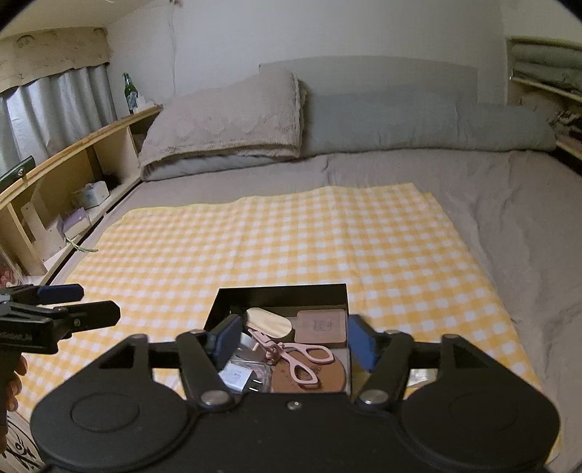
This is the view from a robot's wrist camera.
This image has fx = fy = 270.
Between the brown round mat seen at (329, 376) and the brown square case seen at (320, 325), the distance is 83 millimeters.
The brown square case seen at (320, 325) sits 391 millimeters from the camera.
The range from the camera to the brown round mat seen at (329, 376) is 329 millimeters.
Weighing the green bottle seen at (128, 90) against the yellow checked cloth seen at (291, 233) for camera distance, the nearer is the yellow checked cloth.
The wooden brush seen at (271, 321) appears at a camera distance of 400 millimeters.
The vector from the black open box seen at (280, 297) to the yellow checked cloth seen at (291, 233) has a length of 242 millimeters.
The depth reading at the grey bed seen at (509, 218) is 543 millimeters.
